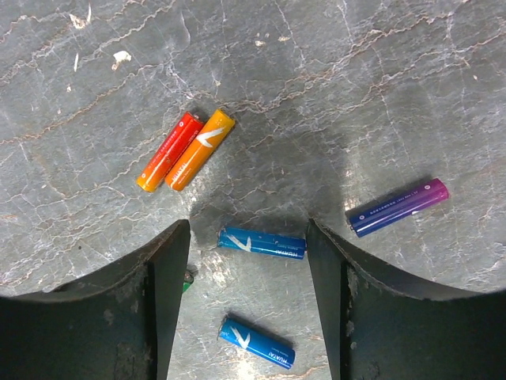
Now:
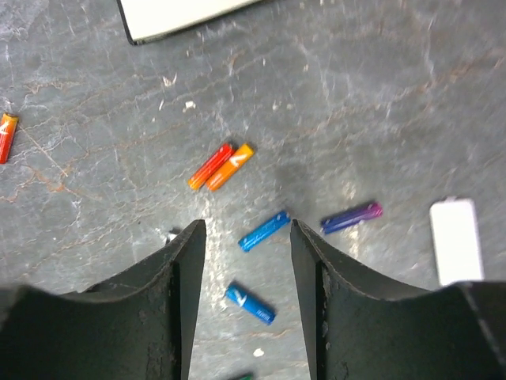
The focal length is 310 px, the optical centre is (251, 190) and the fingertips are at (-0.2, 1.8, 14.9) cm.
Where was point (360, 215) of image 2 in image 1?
[411, 201]
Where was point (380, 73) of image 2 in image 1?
out of view
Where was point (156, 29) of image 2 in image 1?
out of view
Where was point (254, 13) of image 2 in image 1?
out of view
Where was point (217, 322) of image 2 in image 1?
[212, 368]
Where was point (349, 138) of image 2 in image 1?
[385, 80]
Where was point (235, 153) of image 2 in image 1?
[204, 126]
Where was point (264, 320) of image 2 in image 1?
[279, 364]
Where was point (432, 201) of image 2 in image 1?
out of view
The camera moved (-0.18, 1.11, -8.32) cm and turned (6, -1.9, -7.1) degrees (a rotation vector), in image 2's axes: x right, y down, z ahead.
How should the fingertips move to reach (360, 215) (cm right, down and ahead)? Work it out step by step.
Match in image 1: (411, 201)
Lens distortion: small
Without the rotation = (411, 201) rotated by (-6, 1.9, 7.1) degrees = (422, 255)
Disparity in x = 422 - 360 = 62 px
Pixels from centre = 422 - 251 = 171 px
Depth = (focal length × move right - pixels from centre × move ahead) / disparity = (310 × (-0.18) - 171 × (-8.32)) / 62 = (-55.8 - (-1422.72)) / 62 = 1366.92 / 62 = 22.0 cm
Right of the camera = (x - centre x) × depth / focal length = (360 - 251) × 22.0 / 310 = 7.7 cm
Down from the camera = (y - centre y) × depth / focal length = (215 - 190) × 22.0 / 310 = 1.8 cm
From the fingertips = (right, down, depth) - fingertips = (7.7, 1.8, 22.0) - (-0.2, 1.8, 14.9) = (7.9, 0.0, 7.1) cm
Between the fingers? no
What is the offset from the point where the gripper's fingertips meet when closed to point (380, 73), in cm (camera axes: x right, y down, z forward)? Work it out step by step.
Match in image 1: out of view, so can't triangulate
Depth by eye ≈ 21.0 cm
Right of the camera = (x - centre x) × depth / focal length = (380 - 251) × 21.0 / 310 = 8.7 cm
Down from the camera = (y - centre y) × depth / focal length = (73 - 190) × 21.0 / 310 = -7.9 cm
From the fingertips = (right, down, depth) - fingertips = (8.7, -7.9, 21.0) - (-0.2, 1.8, 14.9) = (8.9, -9.7, 6.1) cm
Between the fingers? no
